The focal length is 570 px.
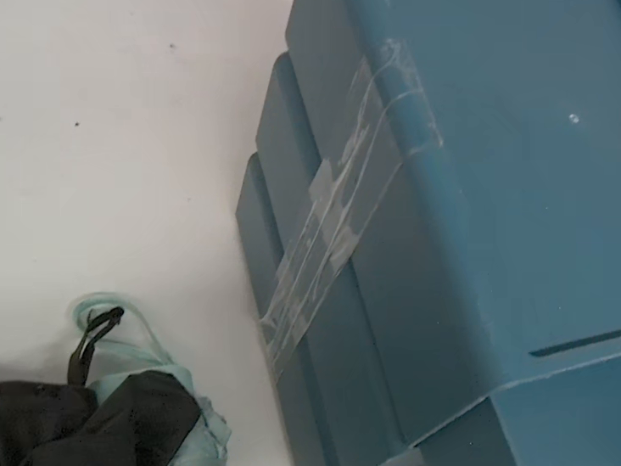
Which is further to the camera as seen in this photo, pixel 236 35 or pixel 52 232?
pixel 236 35

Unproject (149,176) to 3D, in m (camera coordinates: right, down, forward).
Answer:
(-0.107, -0.034, 0.442)

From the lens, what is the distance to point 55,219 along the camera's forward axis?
40.7 centimetres

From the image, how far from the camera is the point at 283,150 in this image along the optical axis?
0.32 m

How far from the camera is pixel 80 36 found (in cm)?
49.0

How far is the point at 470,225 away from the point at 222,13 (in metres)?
0.42

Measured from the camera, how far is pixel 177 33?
522 mm

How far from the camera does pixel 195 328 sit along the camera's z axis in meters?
0.39

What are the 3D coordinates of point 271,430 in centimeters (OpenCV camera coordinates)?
(-2.4, 11.9, 36.7)

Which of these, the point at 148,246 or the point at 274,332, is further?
the point at 148,246

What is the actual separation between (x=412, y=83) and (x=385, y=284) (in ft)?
0.23

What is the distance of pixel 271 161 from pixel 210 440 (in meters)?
0.15

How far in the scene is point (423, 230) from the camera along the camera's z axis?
0.20 meters

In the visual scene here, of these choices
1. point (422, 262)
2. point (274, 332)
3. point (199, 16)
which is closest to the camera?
point (422, 262)

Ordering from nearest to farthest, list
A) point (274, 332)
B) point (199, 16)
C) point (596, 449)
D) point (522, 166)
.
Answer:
point (522, 166) < point (596, 449) < point (274, 332) < point (199, 16)

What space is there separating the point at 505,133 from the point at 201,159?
284 millimetres

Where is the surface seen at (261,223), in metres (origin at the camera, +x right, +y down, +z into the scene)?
(-0.027, -0.004, 0.370)

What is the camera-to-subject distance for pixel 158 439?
30.0cm

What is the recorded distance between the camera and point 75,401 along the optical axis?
0.30m

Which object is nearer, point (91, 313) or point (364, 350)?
point (364, 350)

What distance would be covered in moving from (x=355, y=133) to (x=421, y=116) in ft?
0.12

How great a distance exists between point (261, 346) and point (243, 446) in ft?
0.21

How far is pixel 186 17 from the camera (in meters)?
0.53
